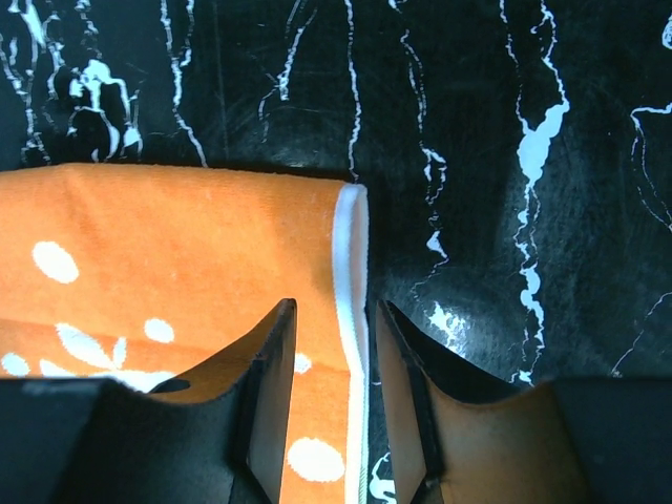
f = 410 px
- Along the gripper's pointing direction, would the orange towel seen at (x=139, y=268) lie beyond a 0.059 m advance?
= no
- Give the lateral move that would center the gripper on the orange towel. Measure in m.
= left 0.095
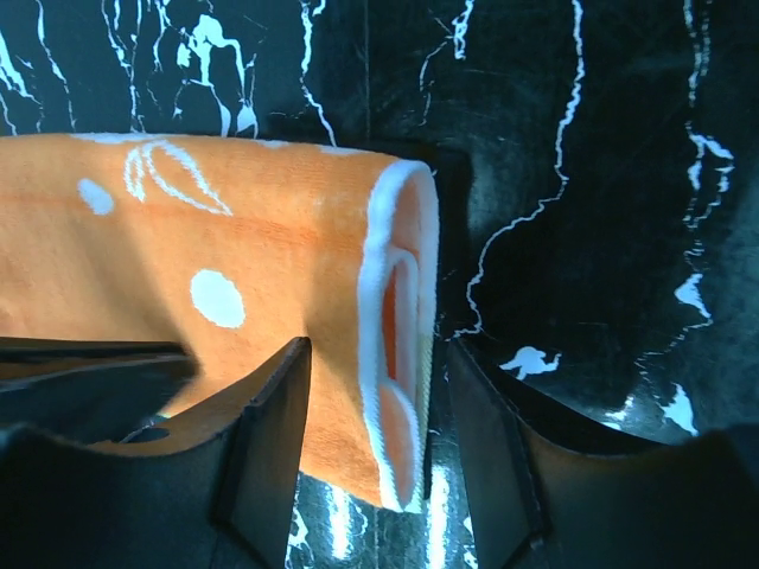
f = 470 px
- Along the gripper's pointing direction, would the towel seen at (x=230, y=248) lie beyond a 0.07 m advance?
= no
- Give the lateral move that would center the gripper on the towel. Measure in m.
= left 0.050
